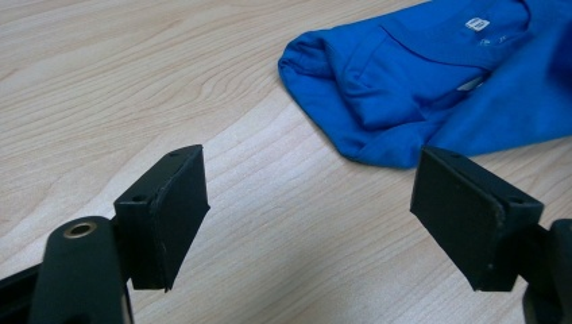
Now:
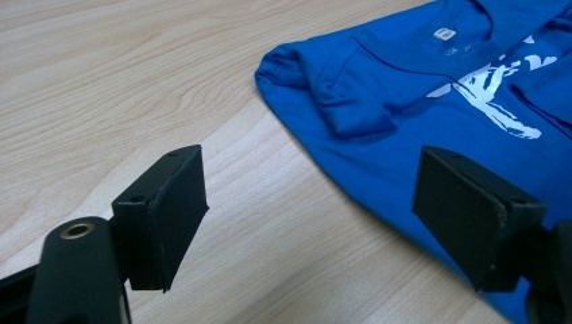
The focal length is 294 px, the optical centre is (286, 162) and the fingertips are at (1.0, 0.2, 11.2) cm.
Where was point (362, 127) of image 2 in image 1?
[390, 119]
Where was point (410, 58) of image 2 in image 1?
[441, 49]
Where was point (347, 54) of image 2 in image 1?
[375, 43]
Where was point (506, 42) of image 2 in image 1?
[545, 33]
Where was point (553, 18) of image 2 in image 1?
out of view
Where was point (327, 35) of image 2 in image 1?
[353, 24]
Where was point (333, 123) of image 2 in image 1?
[360, 114]
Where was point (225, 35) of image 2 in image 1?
[248, 23]
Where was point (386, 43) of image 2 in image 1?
[415, 33]
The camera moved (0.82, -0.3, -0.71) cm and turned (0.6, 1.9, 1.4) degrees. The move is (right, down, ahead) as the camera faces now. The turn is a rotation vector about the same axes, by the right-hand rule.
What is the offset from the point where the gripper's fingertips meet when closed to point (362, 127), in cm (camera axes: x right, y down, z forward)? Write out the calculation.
Same point in image 1: (390, 119)
Lens distortion: small
Corrected for the turn = (390, 119) rotated by (-0.6, -1.9, -1.4) degrees = (378, 120)
Disparity in x = 378 − 362 = 16 px
Pixels from centre = 378 − 286 = 92 px
Depth = (focal length × move right − pixels from centre × move ahead) / disparity = (294 × 0.82 − 92 × (-0.71)) / 16 = (241.08 − (-65.32)) / 16 = 306.4 / 16 = 19.1 cm
Right of the camera = (x − centre x) × depth / focal length = (362 − 286) × 19.1 / 294 = 4.9 cm
Down from the camera = (y − centre y) × depth / focal length = (127 − 162) × 19.1 / 294 = -2.3 cm
Offset = (right, down, depth) − fingertips = (4.9, -2.3, 19.1) − (1.0, 0.2, 11.2) = (3.9, -2.5, 7.9) cm
Is that point where the fingertips would close? no
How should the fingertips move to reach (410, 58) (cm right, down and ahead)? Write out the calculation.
Same point in image 1: (441, 49)
Lens distortion: small
Corrected for the turn = (441, 49) rotated by (-0.6, -1.9, -1.4) degrees = (425, 51)
Disparity in x = 425 − 410 = 15 px
Pixels from centre = 425 − 286 = 139 px
Depth = (focal length × move right − pixels from centre × move ahead) / disparity = (294 × 0.82 − 139 × (-0.71)) / 15 = (241.08 − (-98.69)) / 15 = 339.77 / 15 = 22.7 cm
Right of the camera = (x − centre x) × depth / focal length = (410 − 286) × 22.7 / 294 = 9.6 cm
Down from the camera = (y − centre y) × depth / focal length = (58 − 162) × 22.7 / 294 = -8.0 cm
Offset = (right, down, depth) − fingertips = (9.6, -8.0, 22.7) − (1.0, 0.2, 11.2) = (8.6, -8.2, 11.5) cm
Is that point where the fingertips would close? no
